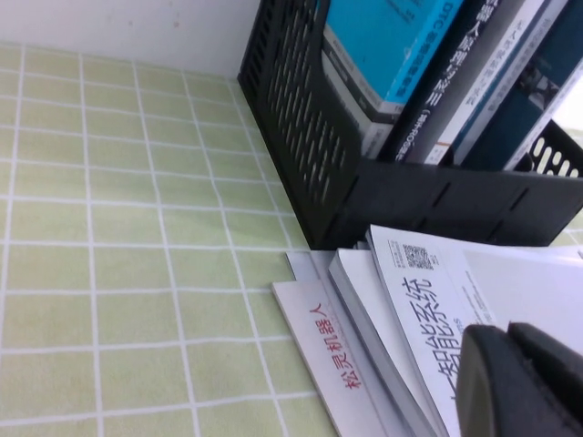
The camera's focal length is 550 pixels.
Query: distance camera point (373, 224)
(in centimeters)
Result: 41.3 cm
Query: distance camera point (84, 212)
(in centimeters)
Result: 36.6 cm
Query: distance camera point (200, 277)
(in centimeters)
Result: 35.9 cm
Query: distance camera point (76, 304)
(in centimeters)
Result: 31.2 cm
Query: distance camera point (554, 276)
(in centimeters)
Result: 45.9 cm
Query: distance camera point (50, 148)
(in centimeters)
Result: 39.9 cm
